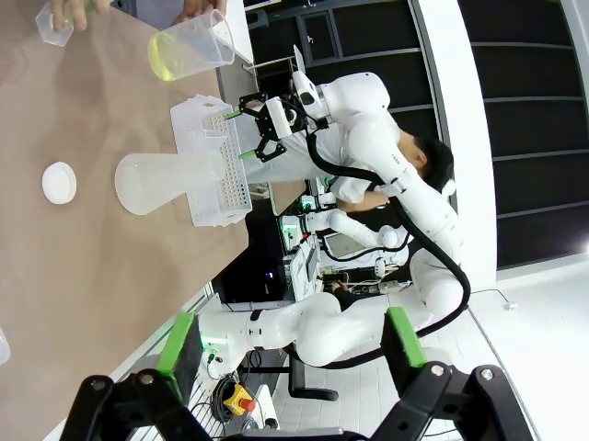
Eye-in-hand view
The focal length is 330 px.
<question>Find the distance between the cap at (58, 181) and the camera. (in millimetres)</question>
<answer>approximately 345 millimetres</answer>
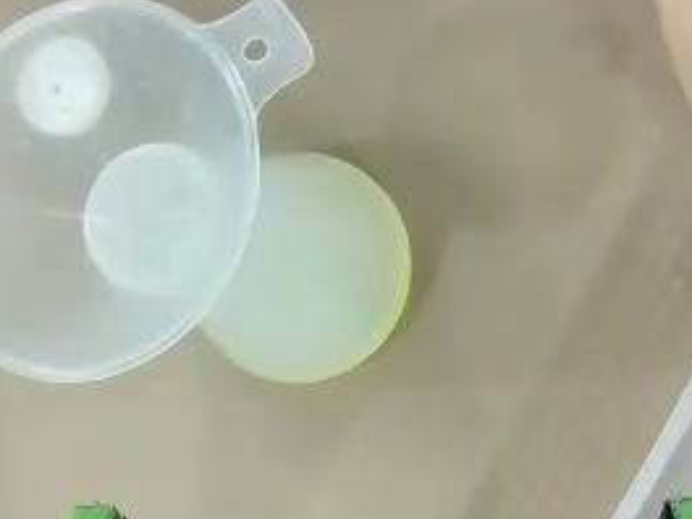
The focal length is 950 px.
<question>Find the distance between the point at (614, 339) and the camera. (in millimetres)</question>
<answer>approximately 404 millimetres</answer>
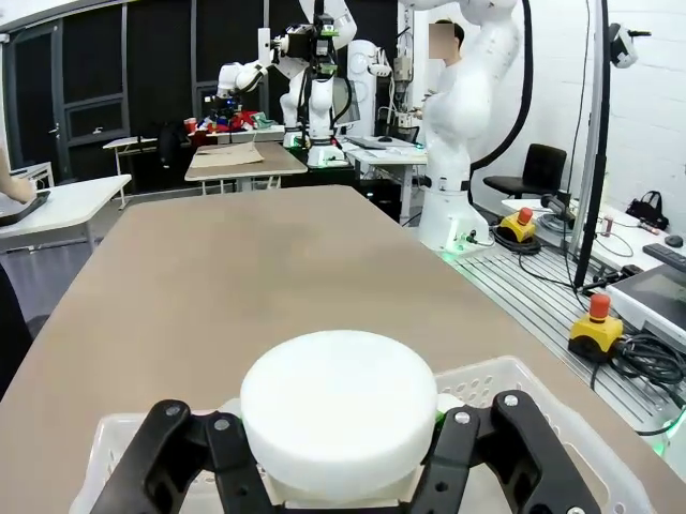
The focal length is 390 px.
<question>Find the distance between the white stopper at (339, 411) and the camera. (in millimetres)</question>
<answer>approximately 89 millimetres</answer>
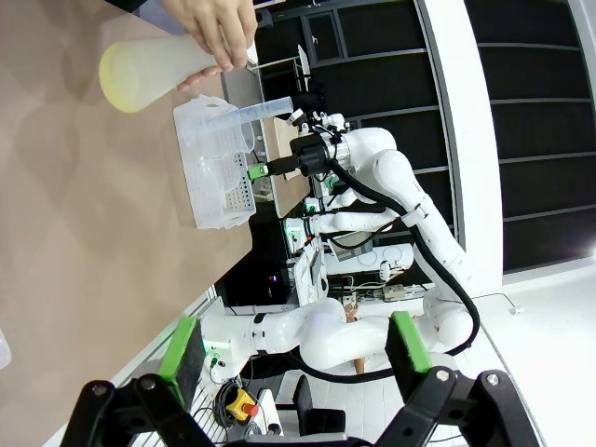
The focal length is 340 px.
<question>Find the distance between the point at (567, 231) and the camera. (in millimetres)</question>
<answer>approximately 4178 millimetres</answer>
